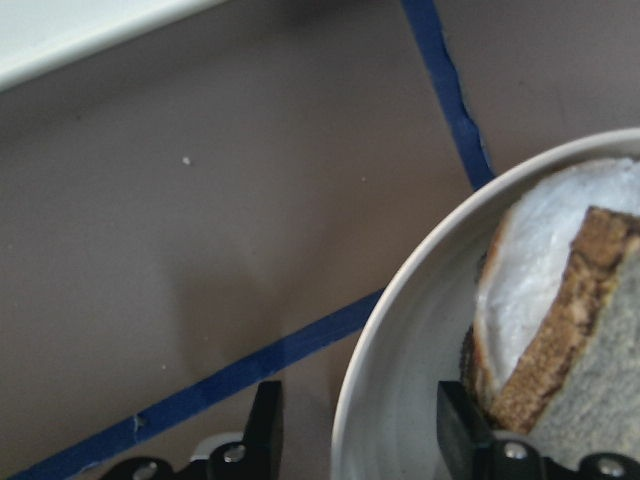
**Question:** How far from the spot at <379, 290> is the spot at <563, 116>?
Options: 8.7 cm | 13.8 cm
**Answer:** 8.7 cm

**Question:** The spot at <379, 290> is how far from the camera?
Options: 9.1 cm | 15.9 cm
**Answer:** 15.9 cm

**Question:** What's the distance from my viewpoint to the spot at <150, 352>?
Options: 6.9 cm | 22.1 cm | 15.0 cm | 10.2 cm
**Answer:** 15.0 cm

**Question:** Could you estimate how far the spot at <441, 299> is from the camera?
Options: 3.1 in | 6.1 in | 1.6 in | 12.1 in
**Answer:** 6.1 in

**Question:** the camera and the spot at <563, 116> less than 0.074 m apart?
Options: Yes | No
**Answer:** No

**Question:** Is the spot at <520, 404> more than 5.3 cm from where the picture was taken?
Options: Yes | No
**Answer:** Yes

